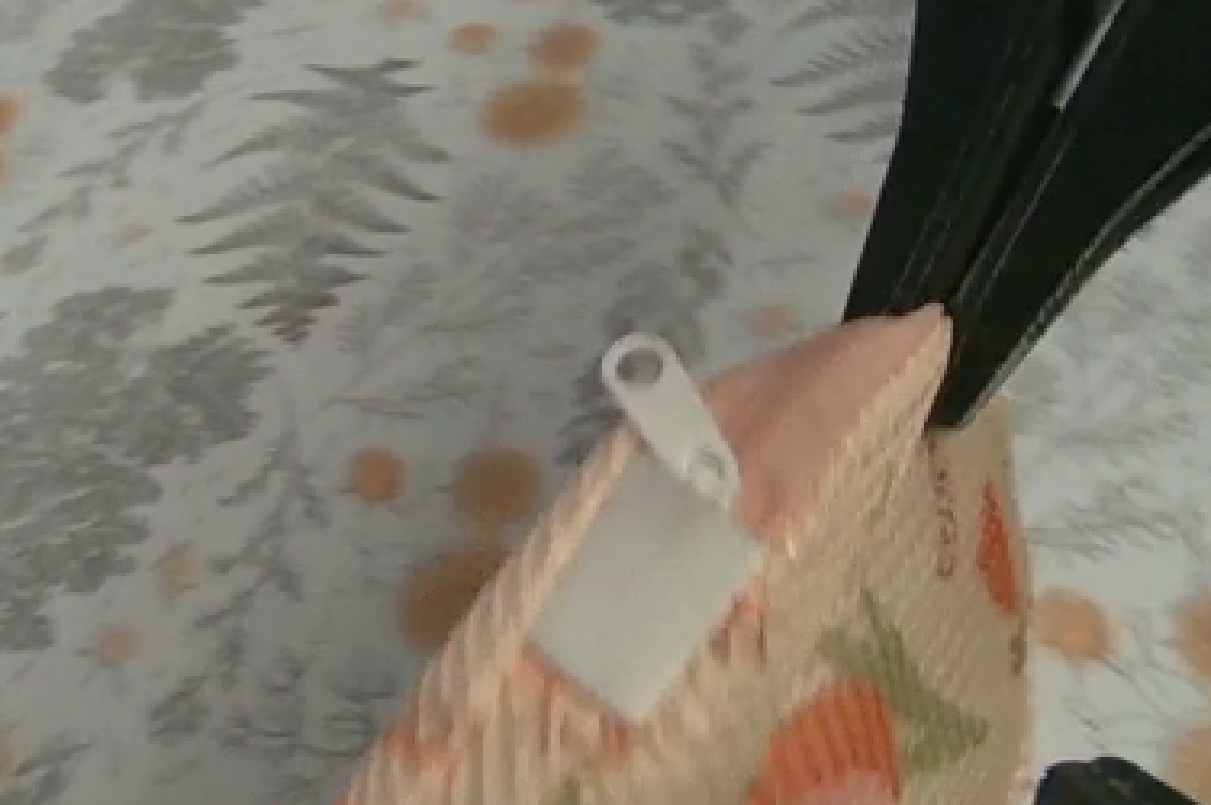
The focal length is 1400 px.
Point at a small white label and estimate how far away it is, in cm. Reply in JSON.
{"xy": [665, 561], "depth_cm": 13.9}
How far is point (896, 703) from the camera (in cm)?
16.8
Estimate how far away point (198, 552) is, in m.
0.43
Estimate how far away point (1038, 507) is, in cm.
38.8
